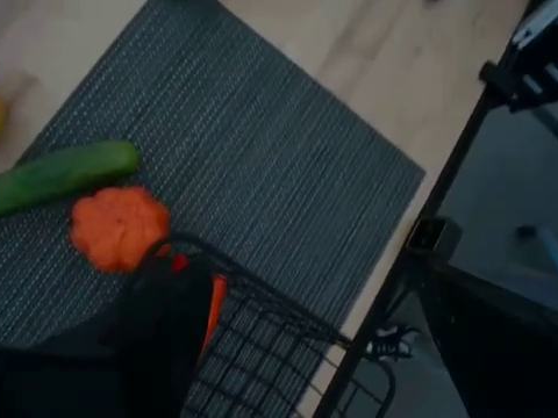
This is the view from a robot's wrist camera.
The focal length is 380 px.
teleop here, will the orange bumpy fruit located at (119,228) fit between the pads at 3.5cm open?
No

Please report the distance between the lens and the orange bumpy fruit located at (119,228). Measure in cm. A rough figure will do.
About 30cm.

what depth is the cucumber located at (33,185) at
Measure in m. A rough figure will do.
It's roughly 0.30m from the lens.

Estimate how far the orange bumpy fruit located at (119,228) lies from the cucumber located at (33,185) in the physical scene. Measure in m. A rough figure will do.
About 0.08m, straight-line.

